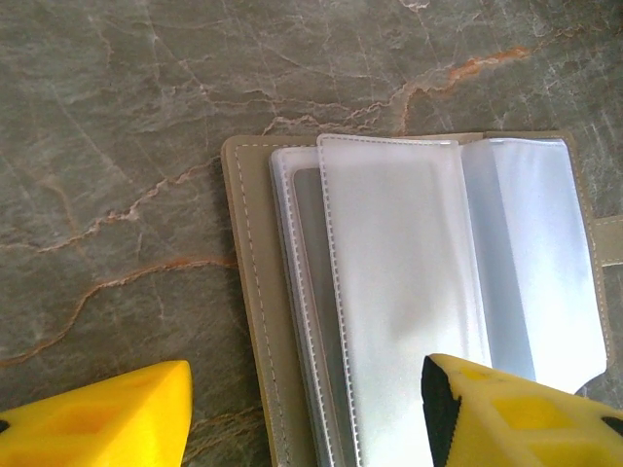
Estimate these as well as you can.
According to the wrist camera, the fanned sleeves at 399,292 sits relative to the claw's center line at 0.3 in up.
Horizontally, the fanned sleeves at 399,292 is offset from the gripper to the right.
The axial distance from the jaws to the fanned sleeves at 399,292 is 1.0 in.
